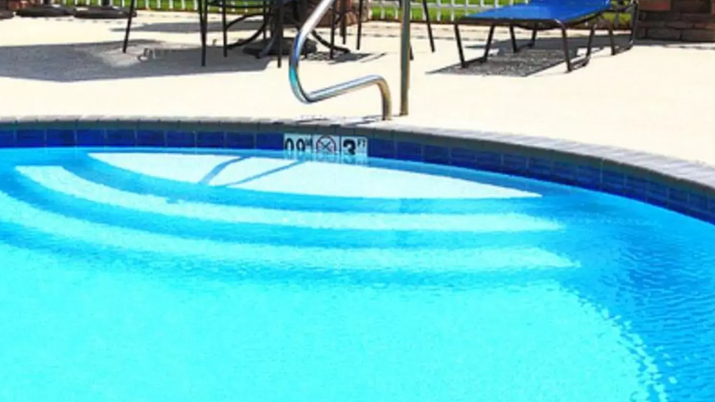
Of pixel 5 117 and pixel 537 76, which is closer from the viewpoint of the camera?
pixel 5 117

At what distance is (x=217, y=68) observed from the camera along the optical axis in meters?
10.1

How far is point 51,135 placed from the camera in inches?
310

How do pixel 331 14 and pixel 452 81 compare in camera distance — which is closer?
pixel 452 81

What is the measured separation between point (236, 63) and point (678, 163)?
4203mm

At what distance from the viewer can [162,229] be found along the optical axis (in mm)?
6659

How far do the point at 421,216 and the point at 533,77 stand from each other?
303cm

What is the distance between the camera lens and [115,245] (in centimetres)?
649

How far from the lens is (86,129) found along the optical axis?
7.85m

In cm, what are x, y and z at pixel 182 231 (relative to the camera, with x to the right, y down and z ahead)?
(-74, 13, 663)

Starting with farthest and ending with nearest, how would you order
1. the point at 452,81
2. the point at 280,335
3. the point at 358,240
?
the point at 452,81 → the point at 358,240 → the point at 280,335

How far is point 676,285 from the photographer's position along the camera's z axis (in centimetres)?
592

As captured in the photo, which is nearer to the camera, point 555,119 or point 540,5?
point 555,119

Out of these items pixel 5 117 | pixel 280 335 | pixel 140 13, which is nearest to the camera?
pixel 280 335

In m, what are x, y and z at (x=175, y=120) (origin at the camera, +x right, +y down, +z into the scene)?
(-0.91, -0.40, 7.77)

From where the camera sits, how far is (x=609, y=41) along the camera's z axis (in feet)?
37.3

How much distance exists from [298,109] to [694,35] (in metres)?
4.30

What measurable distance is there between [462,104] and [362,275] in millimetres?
2534

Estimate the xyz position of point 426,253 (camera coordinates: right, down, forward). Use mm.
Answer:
(278, 213, 6401)

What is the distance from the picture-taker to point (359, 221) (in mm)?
6787

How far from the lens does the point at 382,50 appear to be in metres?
11.0

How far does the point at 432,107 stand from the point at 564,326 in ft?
9.83

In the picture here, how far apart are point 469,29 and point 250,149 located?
5.15 metres
